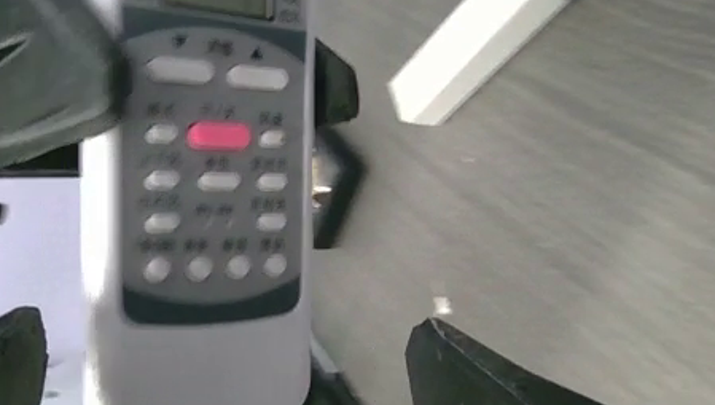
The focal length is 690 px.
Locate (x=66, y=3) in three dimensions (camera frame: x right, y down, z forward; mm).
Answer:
(-58, -40, 133)

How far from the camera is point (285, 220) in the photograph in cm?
15.5

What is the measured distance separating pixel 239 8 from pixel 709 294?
0.22 m

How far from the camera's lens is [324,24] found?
20.49 inches

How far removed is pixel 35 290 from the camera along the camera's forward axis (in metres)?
0.70

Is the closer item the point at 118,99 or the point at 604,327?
the point at 118,99

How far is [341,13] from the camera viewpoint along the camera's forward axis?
0.50 meters

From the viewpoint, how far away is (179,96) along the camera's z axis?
142 millimetres

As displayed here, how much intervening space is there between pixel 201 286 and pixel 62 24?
60 mm

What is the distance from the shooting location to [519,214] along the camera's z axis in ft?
1.18

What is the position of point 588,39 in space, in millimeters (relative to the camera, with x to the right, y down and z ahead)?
(100, -72, 333)

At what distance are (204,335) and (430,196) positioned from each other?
11.10 inches

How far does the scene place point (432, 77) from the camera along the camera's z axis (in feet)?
1.25

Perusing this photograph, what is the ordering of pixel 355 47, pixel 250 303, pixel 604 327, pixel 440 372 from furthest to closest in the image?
pixel 355 47 > pixel 604 327 > pixel 250 303 > pixel 440 372

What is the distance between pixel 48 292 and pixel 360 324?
0.42 m

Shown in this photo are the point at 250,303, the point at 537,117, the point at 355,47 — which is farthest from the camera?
the point at 355,47

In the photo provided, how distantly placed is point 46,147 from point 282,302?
0.06 m

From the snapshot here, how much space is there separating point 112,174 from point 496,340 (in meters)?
0.27

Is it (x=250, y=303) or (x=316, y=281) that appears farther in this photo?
(x=316, y=281)

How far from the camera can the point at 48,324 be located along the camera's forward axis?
728 mm

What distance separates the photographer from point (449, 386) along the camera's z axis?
0.12 m

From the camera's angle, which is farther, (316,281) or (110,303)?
(316,281)

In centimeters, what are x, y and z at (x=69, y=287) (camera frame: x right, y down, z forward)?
(-32.1, 9.4, 72.3)
